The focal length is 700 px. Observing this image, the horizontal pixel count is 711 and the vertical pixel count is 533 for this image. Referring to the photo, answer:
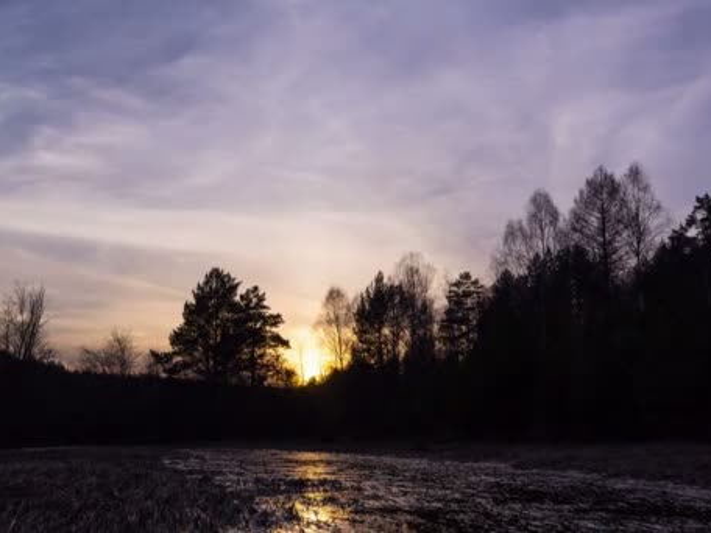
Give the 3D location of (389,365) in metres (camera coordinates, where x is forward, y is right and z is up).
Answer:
(66.99, 3.21, -9.54)

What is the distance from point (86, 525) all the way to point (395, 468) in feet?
61.9

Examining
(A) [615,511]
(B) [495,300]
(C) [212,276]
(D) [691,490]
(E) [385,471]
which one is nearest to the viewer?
(A) [615,511]

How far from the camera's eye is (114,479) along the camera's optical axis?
2225cm

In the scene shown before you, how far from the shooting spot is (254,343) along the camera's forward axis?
6912 centimetres

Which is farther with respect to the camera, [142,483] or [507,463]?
[507,463]

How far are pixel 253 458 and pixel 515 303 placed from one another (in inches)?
1033

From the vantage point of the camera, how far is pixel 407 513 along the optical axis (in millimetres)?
16439

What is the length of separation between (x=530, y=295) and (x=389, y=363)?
18.2 metres

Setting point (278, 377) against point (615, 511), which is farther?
point (278, 377)

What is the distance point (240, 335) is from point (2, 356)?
21039 mm

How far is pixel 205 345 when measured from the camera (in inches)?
2669

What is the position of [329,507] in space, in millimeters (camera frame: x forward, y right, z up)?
(17367, -646, -6019)

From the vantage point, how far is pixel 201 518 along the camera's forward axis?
14784mm

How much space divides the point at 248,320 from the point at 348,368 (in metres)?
11.1

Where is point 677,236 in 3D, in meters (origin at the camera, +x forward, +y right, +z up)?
(58.37, 26.83, 2.52)

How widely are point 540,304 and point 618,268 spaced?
6.52 metres

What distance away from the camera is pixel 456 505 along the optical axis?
57.7ft

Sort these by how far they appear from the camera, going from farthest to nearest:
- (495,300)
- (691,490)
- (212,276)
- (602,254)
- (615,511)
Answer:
1. (212,276)
2. (495,300)
3. (602,254)
4. (691,490)
5. (615,511)

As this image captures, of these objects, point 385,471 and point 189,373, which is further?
point 189,373

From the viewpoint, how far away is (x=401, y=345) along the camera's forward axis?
69.6m

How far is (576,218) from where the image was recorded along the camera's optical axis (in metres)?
48.8

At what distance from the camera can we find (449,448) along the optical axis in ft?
144
